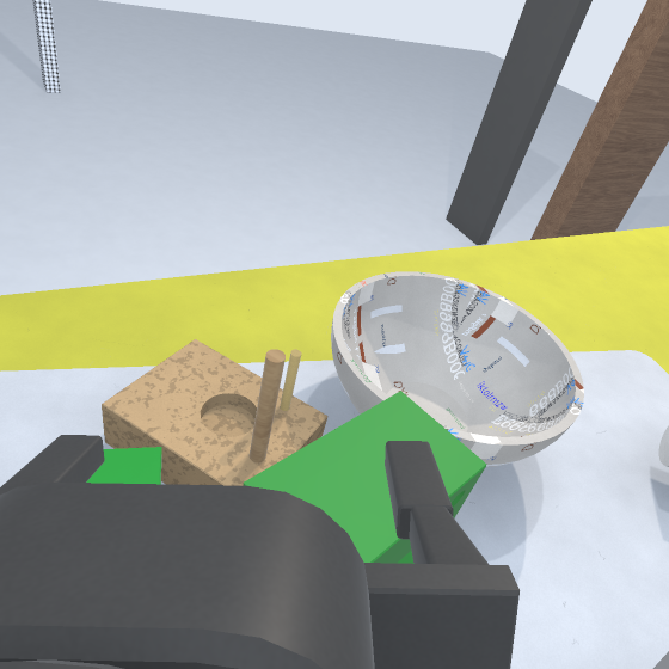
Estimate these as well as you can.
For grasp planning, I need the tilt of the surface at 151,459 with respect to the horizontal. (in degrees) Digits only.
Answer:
12
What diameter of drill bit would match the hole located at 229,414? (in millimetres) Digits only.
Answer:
27
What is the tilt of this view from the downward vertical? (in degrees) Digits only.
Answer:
52
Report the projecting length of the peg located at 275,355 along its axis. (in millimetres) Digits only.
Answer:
60
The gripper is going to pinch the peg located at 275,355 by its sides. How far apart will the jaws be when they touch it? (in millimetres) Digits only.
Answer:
7
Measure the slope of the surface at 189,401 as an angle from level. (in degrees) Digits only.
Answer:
0
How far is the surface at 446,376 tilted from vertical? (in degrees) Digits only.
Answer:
54
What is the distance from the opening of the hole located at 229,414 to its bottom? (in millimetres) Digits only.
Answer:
8
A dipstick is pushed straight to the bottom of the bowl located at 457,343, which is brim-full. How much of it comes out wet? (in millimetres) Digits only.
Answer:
54
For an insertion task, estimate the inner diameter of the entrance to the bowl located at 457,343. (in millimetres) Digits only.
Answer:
126
